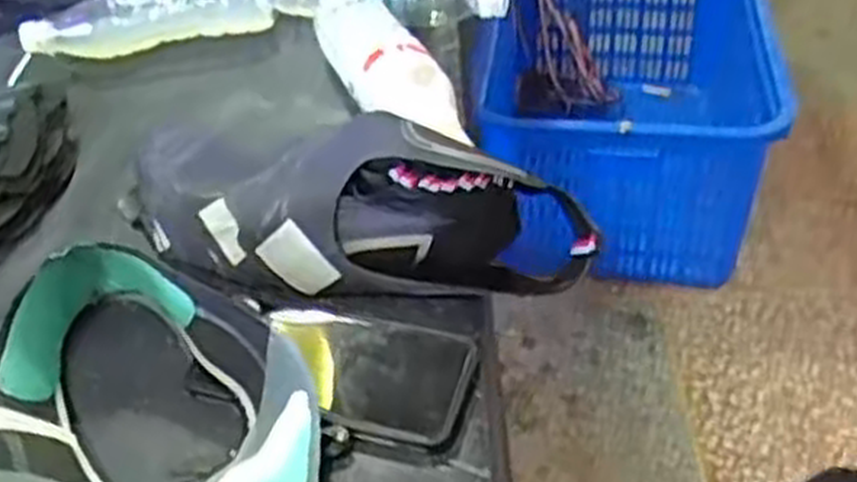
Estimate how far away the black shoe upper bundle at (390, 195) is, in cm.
67.0
